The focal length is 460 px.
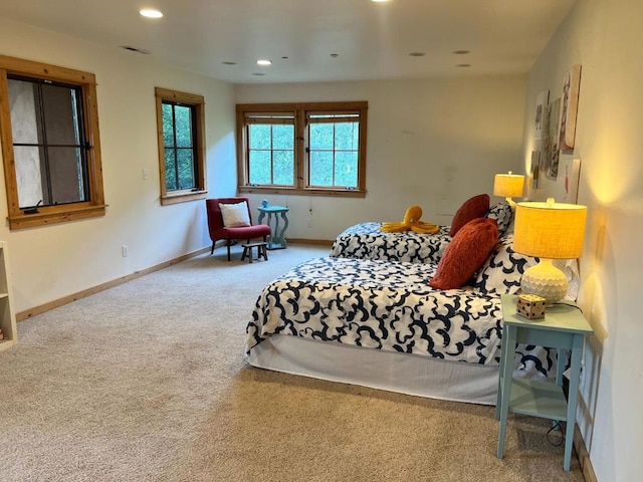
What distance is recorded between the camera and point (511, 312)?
7.02 feet

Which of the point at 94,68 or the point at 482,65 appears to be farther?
the point at 482,65

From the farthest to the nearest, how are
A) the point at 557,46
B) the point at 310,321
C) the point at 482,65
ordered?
the point at 482,65 → the point at 557,46 → the point at 310,321

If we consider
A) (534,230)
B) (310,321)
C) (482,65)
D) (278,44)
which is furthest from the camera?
(482,65)

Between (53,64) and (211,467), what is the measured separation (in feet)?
12.1

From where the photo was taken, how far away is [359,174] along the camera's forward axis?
6766 mm

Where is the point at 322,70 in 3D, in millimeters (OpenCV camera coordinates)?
(6, -2094, 5699)

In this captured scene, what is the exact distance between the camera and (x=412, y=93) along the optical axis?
6363mm

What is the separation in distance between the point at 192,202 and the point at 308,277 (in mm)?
3665

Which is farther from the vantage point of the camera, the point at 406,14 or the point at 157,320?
the point at 157,320

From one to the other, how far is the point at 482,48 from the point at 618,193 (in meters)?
3.03

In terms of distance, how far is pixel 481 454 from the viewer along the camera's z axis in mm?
2180

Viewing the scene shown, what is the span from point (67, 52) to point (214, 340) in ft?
9.60

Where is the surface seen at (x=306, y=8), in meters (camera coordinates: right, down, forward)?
(-0.10, -1.60, 3.19)

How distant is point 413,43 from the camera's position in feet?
13.8

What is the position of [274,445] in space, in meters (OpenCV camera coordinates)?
(-0.23, 0.99, 2.24)

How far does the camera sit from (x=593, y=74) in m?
2.39

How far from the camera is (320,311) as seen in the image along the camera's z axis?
2830 mm

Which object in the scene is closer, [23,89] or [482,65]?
[23,89]

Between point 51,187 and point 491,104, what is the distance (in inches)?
205

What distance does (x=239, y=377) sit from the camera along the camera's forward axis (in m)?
2.92

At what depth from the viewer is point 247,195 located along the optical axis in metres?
7.36

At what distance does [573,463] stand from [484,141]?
4829 millimetres
